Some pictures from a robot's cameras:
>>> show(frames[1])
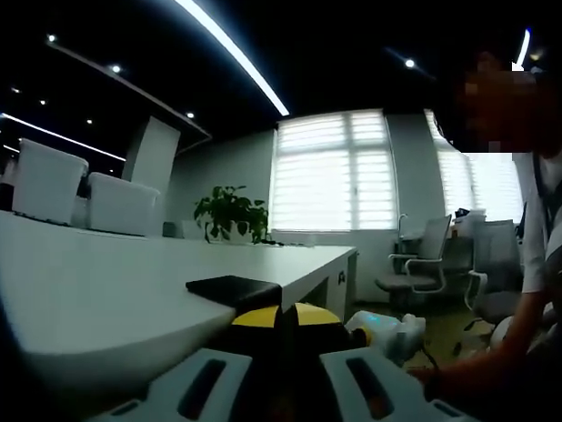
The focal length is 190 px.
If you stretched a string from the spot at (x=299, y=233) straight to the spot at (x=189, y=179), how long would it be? Straight line: 2.67 m.
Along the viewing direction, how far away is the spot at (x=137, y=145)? Close to 2.38 m.
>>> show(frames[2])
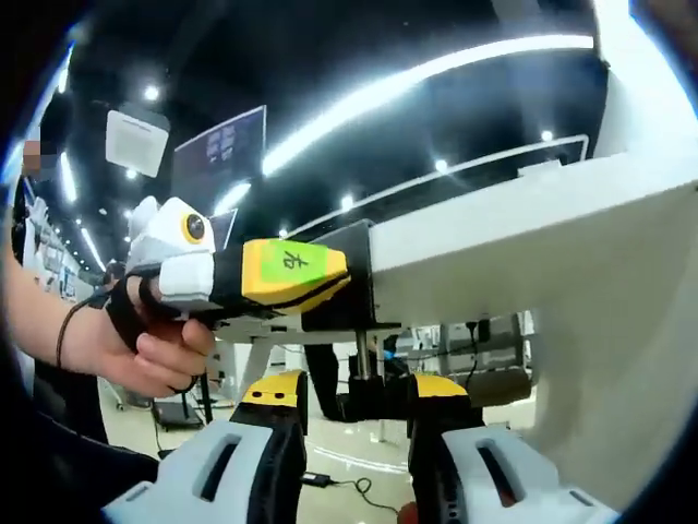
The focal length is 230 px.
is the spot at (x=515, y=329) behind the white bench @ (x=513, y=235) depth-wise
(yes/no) Yes
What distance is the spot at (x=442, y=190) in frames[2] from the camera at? Approximately 3.44 m.
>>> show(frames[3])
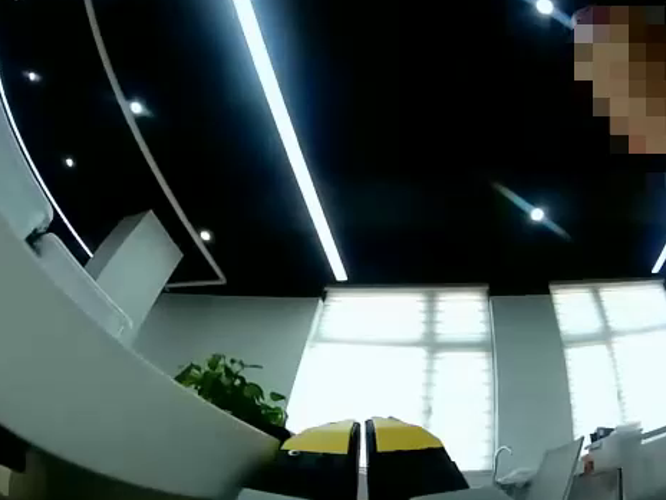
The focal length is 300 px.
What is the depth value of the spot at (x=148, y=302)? Looks like 2.94 m.
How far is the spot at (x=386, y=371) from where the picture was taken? That's 2.51 m.
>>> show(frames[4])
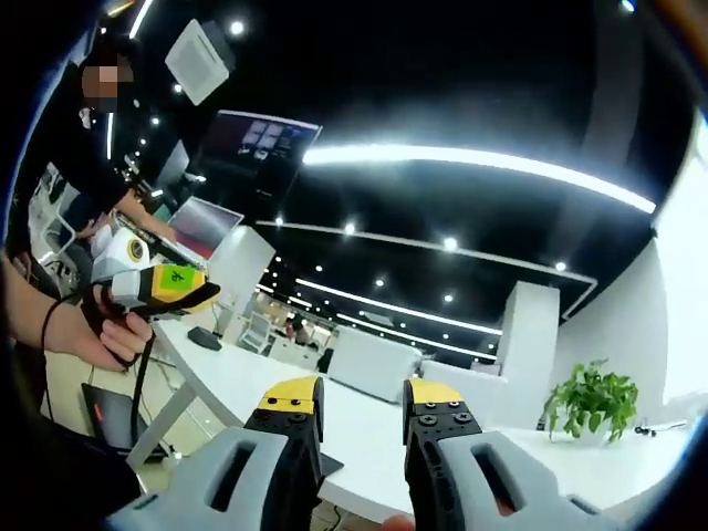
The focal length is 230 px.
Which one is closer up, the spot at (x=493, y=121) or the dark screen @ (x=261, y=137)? The dark screen @ (x=261, y=137) is closer to the camera.
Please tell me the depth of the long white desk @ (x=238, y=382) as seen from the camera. Around 0.33 m.
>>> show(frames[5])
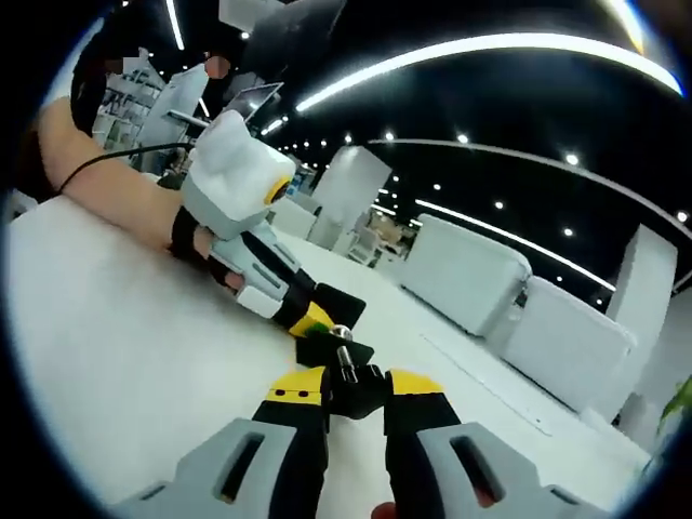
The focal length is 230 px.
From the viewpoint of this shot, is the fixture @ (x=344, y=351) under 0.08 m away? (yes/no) No
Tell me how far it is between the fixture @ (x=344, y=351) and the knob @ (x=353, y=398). I get 0.04 m.
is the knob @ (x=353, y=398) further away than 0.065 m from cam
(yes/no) Yes
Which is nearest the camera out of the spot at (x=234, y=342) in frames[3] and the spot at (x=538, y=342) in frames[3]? Pretty sure it's the spot at (x=538, y=342) in frames[3].
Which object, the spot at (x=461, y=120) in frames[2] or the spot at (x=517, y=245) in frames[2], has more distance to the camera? The spot at (x=461, y=120) in frames[2] is deeper.
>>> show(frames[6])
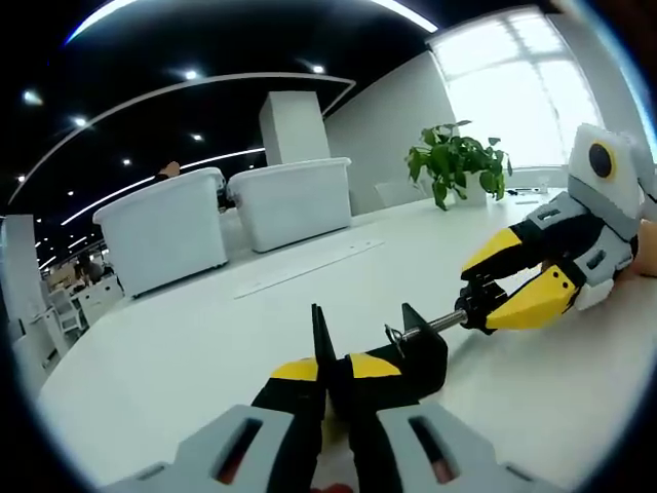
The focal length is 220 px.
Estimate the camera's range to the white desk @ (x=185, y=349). Close to 0.17 m.
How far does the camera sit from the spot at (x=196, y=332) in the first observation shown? About 0.06 m from the camera.
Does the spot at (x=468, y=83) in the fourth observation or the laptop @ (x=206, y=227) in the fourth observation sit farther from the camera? the spot at (x=468, y=83) in the fourth observation
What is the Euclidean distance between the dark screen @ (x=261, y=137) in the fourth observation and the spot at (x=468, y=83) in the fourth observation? About 1.80 m.
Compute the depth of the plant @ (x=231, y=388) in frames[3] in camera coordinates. About 0.85 m from the camera.
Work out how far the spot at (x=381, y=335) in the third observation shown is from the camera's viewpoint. That's 2.81 m.
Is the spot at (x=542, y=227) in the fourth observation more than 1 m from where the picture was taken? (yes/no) Yes
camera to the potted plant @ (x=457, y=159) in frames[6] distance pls 0.57 m or so.
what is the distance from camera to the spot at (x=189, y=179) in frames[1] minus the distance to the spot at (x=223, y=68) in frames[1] It's 1.68 m deeper.
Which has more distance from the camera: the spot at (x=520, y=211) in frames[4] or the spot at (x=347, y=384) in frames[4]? The spot at (x=520, y=211) in frames[4] sits farther back.
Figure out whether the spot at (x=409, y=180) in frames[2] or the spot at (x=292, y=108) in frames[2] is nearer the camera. The spot at (x=292, y=108) in frames[2], I think.
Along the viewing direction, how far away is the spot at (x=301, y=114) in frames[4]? Around 2.33 m.
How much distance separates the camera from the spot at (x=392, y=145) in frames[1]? The spot at (x=392, y=145) in frames[1] sits about 2.20 m away.
